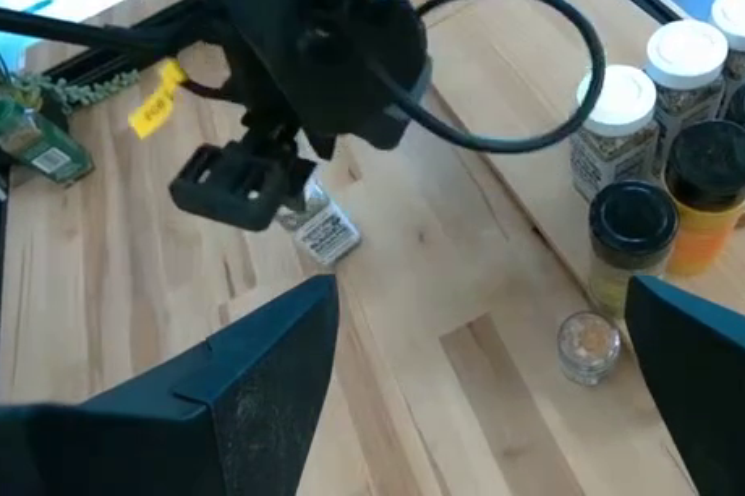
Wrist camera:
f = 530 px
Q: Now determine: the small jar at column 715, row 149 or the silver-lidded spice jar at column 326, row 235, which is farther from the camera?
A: That would be the silver-lidded spice jar.
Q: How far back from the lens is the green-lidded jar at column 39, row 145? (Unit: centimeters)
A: Somewhere near 56.5 centimeters.
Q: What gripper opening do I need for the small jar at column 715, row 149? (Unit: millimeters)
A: roughly 43 millimeters
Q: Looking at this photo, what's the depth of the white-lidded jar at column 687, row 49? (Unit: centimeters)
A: It's roughly 30.9 centimeters from the lens.
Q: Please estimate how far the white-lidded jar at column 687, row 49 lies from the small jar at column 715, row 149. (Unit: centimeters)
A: Somewhere around 7.5 centimeters.
